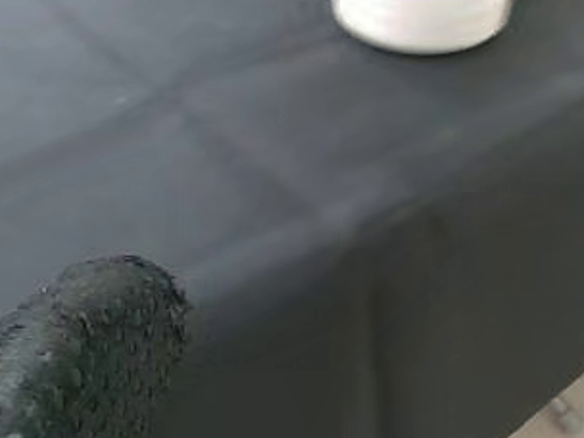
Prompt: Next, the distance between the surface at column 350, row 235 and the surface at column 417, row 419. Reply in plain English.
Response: Somewhere around 6.9 cm.

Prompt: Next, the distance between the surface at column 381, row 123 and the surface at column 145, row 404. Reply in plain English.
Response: Somewhere around 14.8 cm.

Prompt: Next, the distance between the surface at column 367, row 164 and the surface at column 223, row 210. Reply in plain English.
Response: Somewhere around 4.2 cm.

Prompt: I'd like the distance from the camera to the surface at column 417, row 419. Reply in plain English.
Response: Somewhere near 22.9 cm.

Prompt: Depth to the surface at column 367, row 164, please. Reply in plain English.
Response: Somewhere near 21.1 cm.

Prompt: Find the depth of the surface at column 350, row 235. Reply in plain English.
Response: About 19.4 cm from the camera.

